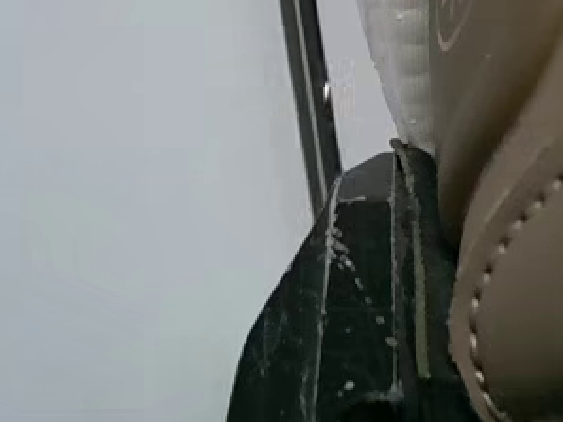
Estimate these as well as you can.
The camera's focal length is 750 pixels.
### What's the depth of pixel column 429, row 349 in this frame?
61 millimetres

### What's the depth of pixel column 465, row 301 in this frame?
61 millimetres

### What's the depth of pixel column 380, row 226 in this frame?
70 millimetres

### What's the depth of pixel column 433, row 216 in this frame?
71 millimetres

